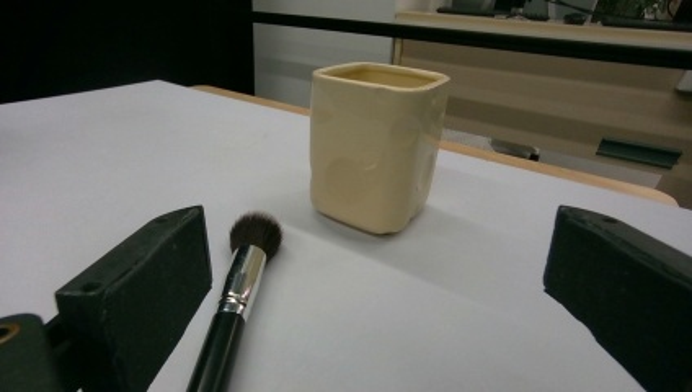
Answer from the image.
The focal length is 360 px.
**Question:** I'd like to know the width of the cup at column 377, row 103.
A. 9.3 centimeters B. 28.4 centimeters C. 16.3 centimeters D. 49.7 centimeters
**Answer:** A

